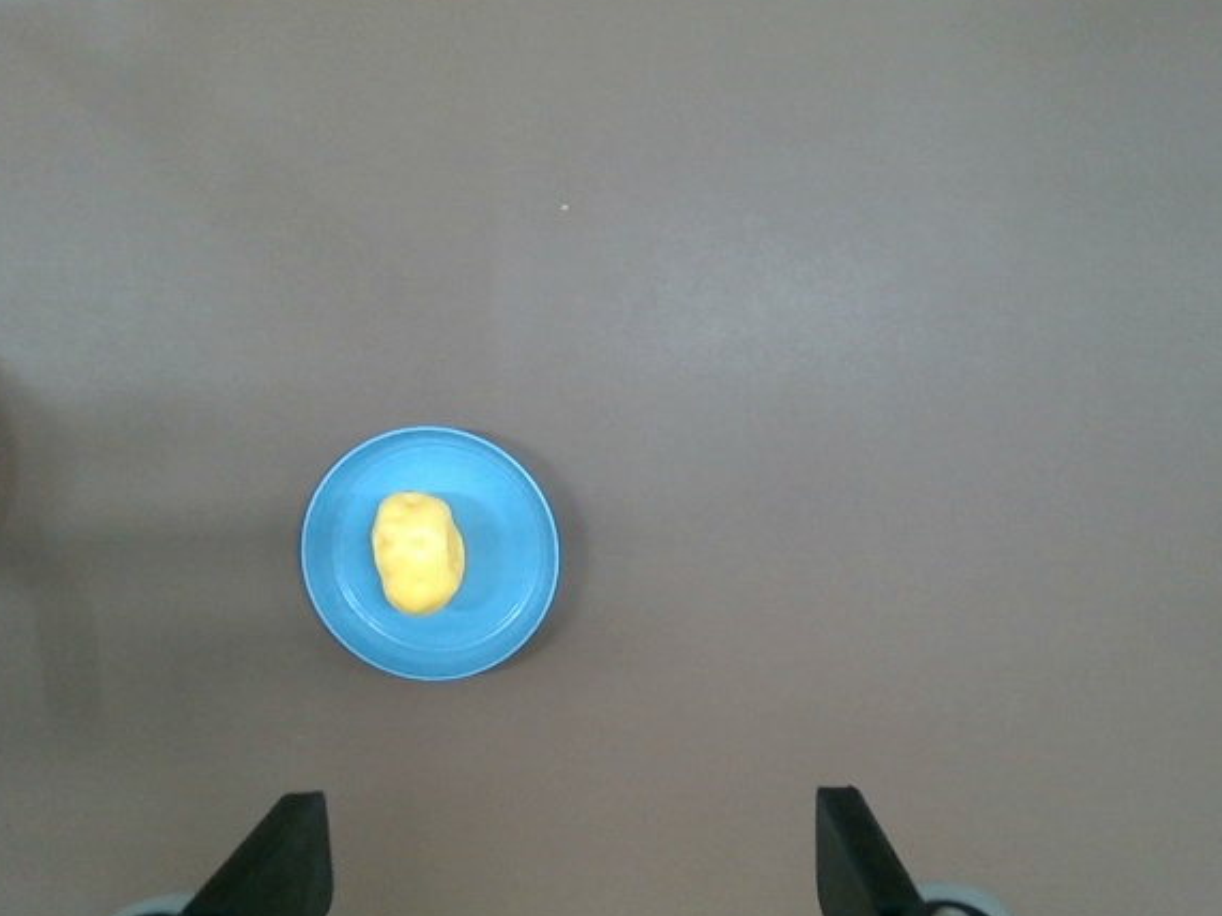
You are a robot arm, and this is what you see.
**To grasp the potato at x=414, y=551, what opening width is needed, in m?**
0.065 m

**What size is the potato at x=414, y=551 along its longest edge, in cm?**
9.0 cm

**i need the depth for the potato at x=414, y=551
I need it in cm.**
60.1 cm

